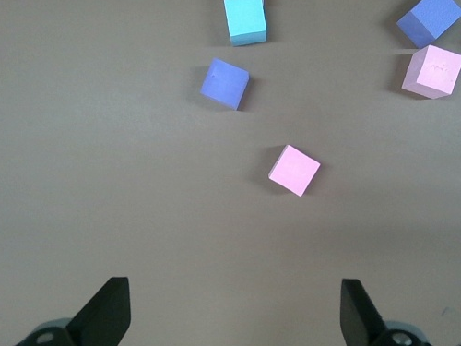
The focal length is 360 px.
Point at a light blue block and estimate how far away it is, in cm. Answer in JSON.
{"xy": [245, 12], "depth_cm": 55.7}
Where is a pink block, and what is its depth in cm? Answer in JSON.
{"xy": [435, 66], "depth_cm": 56.1}
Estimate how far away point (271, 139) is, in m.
0.628
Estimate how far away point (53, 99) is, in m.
0.625
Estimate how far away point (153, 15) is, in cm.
61.7
